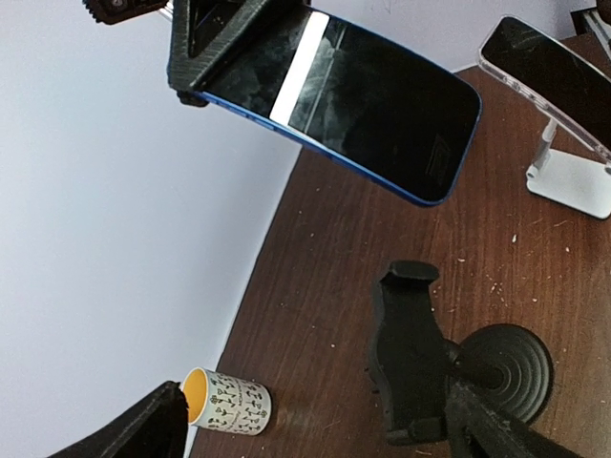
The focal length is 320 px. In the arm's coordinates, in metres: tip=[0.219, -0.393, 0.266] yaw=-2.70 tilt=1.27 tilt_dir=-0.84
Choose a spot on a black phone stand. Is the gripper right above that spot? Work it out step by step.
Black phone stand: pixel (412, 356)
Going straight down, the gripper lands at: (499, 428)
Offset right in the picture ≈ 0.017 m, after correcting for the viewing angle (in raw pixels, the point is left of the landing spot)
Offset up in the picture ≈ 0.023 m
Picture right, in the arm's axes = (cos(yaw), sin(yaw)) = (cos(-2.70), sin(-2.70)) = (-0.904, -0.427)
Picture up, in the arm's axes = (-sin(yaw), cos(yaw)) = (0.427, -0.904)
Move = offset right × picture right + offset up × picture up = 0.017 × (-0.904, -0.427) + 0.023 × (0.427, -0.904) = (-0.006, -0.028) m
New position = tip + move = (0.219, -0.393) + (-0.006, -0.028) = (0.213, -0.421) m
Distance to move = √((-0.006)² + (-0.028)²) = 0.029 m
Lined up (within 0.02 m)? 0.029 ≥ 0.02, so no
